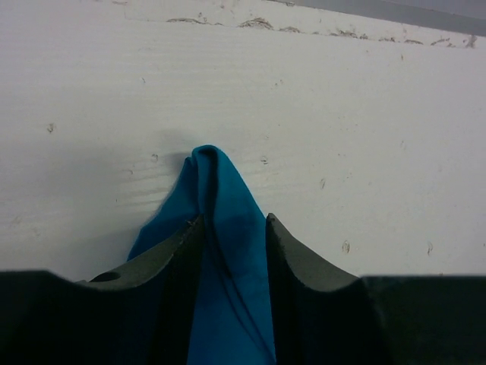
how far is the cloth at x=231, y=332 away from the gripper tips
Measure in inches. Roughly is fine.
I estimate 2 inches.
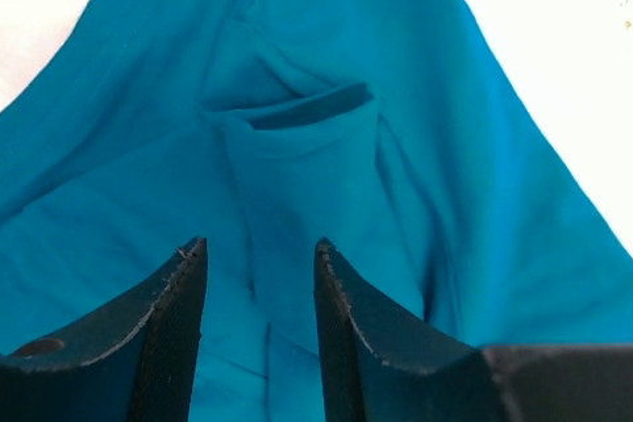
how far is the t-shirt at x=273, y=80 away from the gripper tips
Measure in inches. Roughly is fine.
I estimate 3 inches.
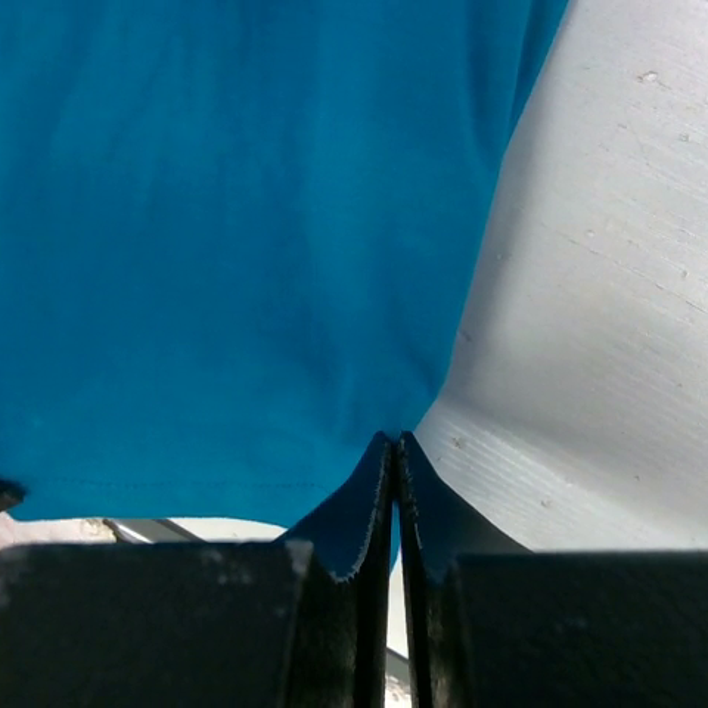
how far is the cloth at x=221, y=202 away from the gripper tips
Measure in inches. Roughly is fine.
I estimate 3 inches.
